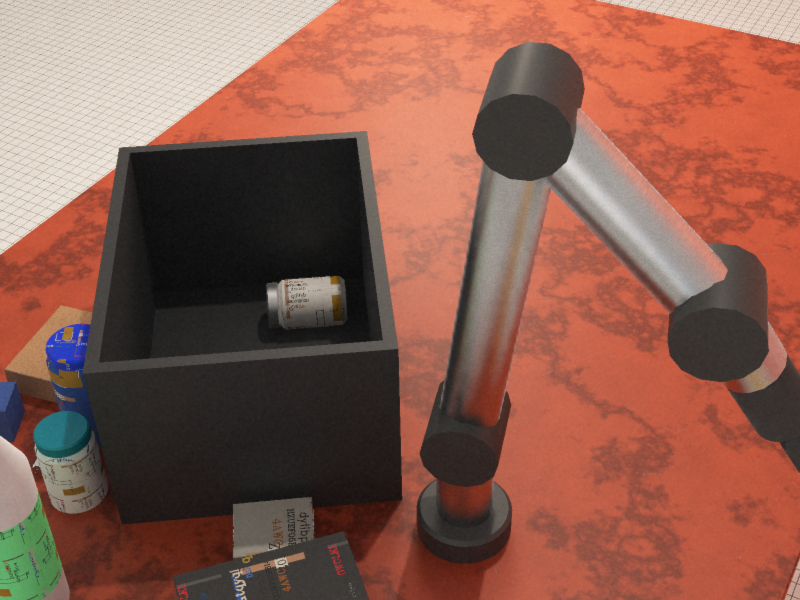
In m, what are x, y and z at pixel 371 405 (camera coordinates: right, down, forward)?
(-0.028, 0.105, 1.176)

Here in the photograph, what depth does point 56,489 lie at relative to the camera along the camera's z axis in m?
1.236

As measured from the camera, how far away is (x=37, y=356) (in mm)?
1406

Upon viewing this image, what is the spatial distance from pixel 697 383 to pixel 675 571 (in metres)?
0.284

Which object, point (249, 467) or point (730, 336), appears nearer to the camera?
point (730, 336)

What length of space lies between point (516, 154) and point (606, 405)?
56.4 cm

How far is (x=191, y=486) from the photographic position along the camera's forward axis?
1.225 meters

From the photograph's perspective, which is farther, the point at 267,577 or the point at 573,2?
the point at 573,2

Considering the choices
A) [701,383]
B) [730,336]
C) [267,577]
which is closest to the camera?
[730,336]

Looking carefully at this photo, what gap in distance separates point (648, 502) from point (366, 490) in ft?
0.993

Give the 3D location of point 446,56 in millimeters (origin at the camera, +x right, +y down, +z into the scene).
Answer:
(81, -422, 2038)

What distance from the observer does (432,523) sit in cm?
120.1

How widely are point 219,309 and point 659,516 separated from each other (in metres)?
0.616

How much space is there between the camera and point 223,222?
4.877 ft

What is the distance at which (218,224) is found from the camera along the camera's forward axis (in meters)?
1.488

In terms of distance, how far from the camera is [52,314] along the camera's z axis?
59.93 inches

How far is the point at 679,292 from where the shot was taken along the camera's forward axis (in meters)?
0.906
